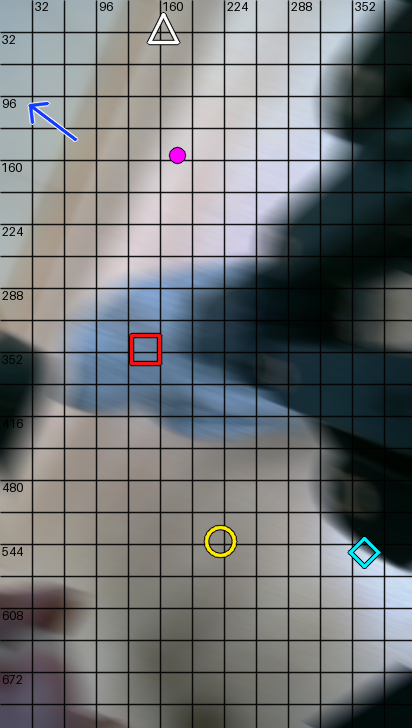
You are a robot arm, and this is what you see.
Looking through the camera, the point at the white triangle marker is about 146 mm away.
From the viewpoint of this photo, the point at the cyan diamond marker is 109 mm away.
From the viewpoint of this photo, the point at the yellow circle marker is 136 mm away.
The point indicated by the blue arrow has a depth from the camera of 143 mm.
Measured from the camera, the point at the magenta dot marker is 143 mm away.
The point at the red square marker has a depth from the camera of 94 mm.
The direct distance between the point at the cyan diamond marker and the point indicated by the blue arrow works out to 196 mm.
